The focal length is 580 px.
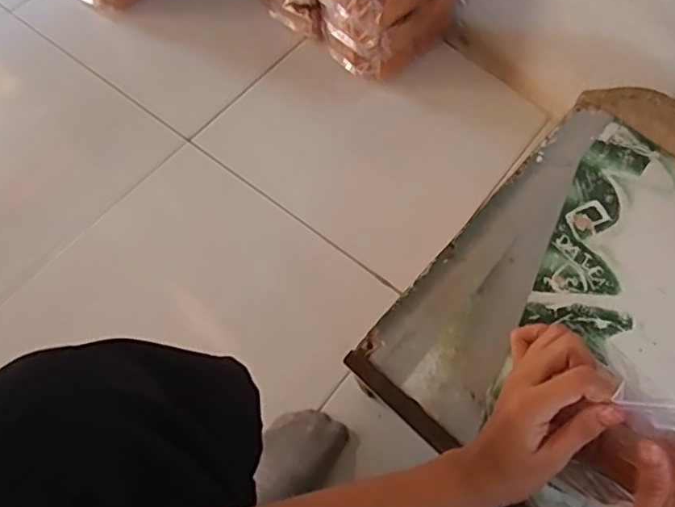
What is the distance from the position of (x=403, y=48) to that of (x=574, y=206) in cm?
40.1

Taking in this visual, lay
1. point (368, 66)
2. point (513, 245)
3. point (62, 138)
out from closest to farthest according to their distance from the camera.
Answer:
point (513, 245) → point (368, 66) → point (62, 138)

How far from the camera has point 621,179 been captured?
0.574 metres

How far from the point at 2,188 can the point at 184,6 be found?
0.470 meters

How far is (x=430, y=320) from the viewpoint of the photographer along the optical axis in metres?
0.566

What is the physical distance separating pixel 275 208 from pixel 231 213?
62mm

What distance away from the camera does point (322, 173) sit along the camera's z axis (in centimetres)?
90.7

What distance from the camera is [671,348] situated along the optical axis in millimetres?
513

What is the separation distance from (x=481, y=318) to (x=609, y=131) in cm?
26.1

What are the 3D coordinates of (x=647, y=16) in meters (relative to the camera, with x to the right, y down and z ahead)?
(0.344, -0.264, 0.567)

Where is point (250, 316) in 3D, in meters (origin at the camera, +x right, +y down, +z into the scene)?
(-0.119, 0.089, 0.915)

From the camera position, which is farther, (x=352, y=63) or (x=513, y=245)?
(x=352, y=63)

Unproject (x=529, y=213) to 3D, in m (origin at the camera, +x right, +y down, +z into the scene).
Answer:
(0.204, -0.043, 0.581)

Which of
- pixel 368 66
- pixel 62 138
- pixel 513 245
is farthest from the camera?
pixel 62 138

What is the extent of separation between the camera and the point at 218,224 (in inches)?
34.77

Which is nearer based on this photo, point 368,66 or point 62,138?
point 368,66

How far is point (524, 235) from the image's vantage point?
1.887 ft

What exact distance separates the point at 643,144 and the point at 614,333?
22.0cm

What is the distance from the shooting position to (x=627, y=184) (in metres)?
0.570

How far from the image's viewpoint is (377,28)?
76.7 cm

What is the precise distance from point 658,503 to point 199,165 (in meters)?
0.735

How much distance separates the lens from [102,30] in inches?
42.60

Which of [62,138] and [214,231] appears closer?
[214,231]
